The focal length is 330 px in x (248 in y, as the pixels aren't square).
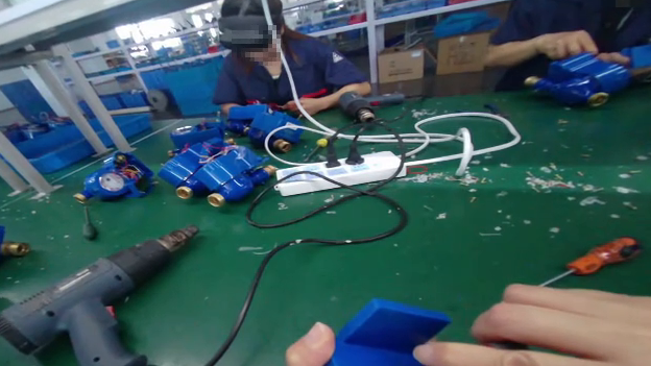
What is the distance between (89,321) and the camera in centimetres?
31.4

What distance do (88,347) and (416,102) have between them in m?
1.107

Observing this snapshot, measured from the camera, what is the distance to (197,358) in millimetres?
303

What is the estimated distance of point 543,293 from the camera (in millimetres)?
171

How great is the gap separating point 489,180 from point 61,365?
68.8 cm

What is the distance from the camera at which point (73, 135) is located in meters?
1.248

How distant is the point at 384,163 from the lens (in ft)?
2.168

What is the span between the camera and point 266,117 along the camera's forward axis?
88.3 centimetres

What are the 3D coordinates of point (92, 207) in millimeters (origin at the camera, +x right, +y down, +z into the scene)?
(-549, 72, 689)

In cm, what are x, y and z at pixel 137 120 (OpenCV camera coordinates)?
(-79.9, -35.8, 131.3)

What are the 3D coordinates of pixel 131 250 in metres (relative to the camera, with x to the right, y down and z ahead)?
(-0.270, 0.124, 0.412)

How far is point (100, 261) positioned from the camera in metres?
0.378

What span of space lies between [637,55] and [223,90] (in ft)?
3.705

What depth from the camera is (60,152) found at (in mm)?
1054

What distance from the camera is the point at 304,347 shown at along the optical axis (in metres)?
0.160

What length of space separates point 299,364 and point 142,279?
0.352 m
